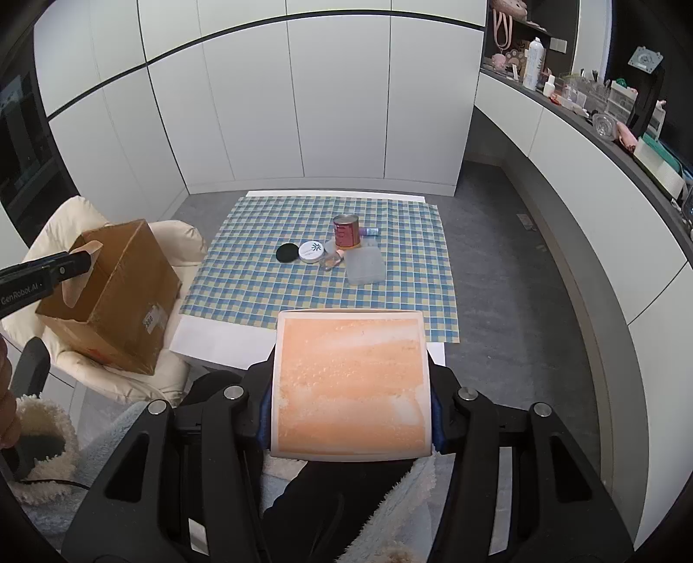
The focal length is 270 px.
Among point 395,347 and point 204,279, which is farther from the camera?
point 204,279

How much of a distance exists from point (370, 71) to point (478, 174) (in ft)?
3.754

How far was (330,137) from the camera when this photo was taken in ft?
4.280

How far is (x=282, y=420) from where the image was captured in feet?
0.237

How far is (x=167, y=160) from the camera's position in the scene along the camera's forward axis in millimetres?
1336

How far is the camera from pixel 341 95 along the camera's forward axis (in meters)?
1.108

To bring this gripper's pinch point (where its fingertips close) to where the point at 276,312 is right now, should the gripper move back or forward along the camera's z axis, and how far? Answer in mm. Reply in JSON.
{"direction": "forward", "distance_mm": 389}

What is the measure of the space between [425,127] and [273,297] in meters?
1.188

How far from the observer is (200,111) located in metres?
1.157

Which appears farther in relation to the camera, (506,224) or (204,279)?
(506,224)

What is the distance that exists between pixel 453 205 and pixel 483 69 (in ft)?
2.692

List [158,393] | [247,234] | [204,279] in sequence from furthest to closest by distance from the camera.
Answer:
1. [247,234]
2. [204,279]
3. [158,393]

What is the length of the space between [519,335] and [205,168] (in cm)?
198.8

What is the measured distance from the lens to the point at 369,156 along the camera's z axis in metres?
1.377

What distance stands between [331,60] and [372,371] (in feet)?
4.469

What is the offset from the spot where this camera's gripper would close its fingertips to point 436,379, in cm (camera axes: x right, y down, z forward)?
(3.0, 0.0, -4.5)

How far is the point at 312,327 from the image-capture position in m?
0.088

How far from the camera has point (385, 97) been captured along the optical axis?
1098mm

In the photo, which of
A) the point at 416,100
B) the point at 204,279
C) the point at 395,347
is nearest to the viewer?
the point at 395,347

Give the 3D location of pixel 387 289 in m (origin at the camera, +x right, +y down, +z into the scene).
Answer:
(0.082, 0.030, 0.548)

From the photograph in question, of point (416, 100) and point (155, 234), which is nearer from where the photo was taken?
point (155, 234)

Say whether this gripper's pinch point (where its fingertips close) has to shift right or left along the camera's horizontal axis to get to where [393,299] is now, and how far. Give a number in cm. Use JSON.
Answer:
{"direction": "right", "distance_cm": 9.0}

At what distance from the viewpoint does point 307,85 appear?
107.2 cm

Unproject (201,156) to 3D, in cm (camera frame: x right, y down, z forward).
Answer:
(-93.3, -75.4, 141.0)

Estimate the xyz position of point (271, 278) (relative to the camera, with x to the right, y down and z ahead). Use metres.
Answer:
(-0.166, 0.008, 0.572)

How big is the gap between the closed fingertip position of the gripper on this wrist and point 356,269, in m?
0.455

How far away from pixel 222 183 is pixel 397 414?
1.844m
